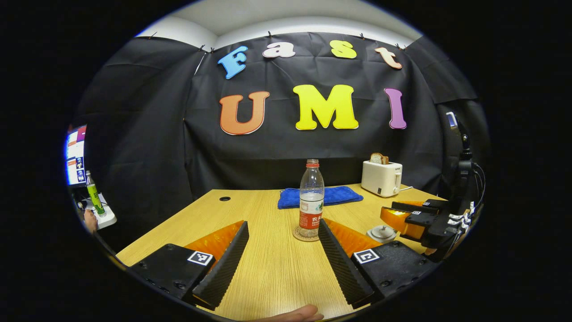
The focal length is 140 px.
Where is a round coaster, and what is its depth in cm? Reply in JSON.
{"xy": [298, 236], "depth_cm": 30.8}
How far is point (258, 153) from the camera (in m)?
0.687
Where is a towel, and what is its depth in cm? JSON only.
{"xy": [338, 195], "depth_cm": 52.5}
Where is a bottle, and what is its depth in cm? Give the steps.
Position in the image: (313, 181)
Edges: (299, 198), (323, 198)
Span in the image = 323 - 299 = 24 px
Actual span ≈ 5.2 cm
Depth = focal length * actual span / span in the image = 140 * 5.2 / 24 = 30.3 cm
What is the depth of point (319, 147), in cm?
68.4
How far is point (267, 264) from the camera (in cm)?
20.8
